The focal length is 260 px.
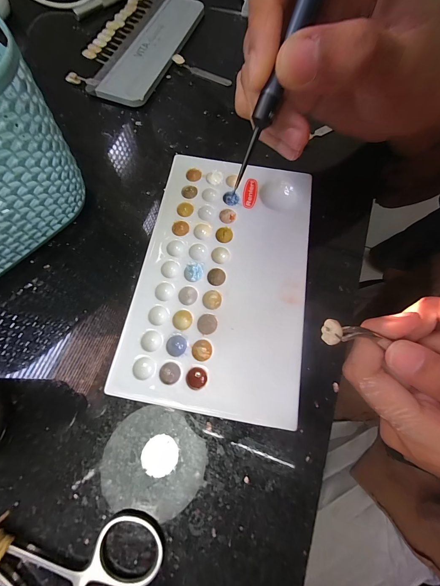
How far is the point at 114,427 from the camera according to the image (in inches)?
5.13

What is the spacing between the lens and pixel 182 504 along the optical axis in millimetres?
121

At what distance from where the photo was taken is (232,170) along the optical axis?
0.558 ft

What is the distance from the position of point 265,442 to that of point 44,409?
11.3 centimetres

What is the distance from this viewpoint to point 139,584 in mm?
110

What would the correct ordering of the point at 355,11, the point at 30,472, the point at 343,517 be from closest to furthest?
1. the point at 355,11
2. the point at 30,472
3. the point at 343,517

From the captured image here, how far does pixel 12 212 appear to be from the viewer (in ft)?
0.41

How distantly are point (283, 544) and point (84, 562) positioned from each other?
85mm

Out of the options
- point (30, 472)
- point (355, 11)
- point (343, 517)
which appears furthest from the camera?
point (343, 517)

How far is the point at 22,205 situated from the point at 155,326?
0.09 m

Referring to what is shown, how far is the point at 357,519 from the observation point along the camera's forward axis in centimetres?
25.6

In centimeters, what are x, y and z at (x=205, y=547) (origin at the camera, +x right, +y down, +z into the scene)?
(-0.6, 11.1, 11.5)

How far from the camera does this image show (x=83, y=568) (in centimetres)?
11.1

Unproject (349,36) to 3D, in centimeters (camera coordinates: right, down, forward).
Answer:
(4.3, -8.6, 8.2)

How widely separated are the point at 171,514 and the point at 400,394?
0.382 feet

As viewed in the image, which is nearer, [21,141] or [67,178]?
[21,141]

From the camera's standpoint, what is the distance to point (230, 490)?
0.12 m

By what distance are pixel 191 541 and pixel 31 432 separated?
9.2 centimetres

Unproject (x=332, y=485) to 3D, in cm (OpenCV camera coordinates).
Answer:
(11.9, 20.4, 27.4)

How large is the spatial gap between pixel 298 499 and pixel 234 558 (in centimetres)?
3.6

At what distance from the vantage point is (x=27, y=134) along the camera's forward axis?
0.362ft

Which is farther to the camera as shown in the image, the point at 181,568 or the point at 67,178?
the point at 67,178
